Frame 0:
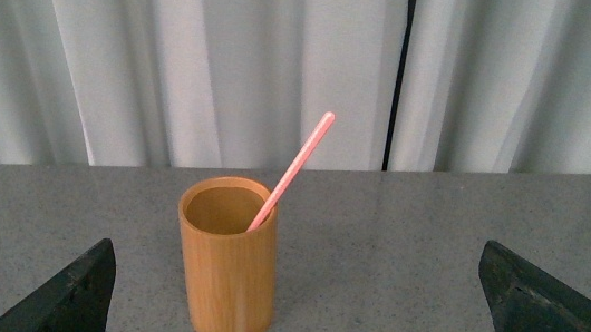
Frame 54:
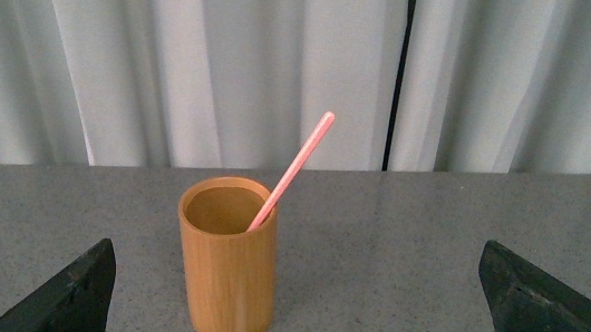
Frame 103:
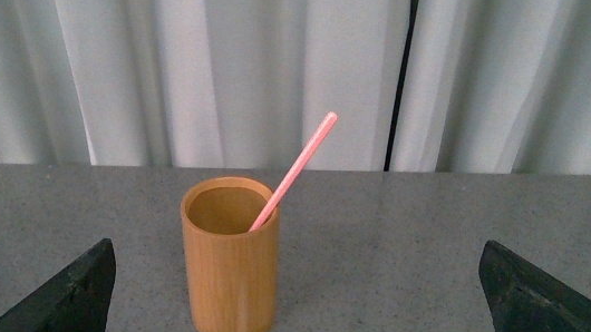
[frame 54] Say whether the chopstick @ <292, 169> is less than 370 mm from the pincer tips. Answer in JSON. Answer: {"value": true}
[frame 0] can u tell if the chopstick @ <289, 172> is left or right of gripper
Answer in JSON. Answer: {"value": "right"}
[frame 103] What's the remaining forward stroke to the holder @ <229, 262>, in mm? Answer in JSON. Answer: {"value_mm": 174}
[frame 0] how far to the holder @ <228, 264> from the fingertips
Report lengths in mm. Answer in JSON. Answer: {"value_mm": 246}
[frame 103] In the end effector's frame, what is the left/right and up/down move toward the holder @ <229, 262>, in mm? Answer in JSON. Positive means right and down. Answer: {"right_mm": -27, "down_mm": 171}
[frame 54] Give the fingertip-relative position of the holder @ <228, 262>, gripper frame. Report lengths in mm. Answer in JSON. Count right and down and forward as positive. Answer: {"right_mm": -28, "down_mm": 170, "forward_mm": 173}
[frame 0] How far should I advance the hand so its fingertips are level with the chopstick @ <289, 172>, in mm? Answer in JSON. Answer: {"value_mm": 209}
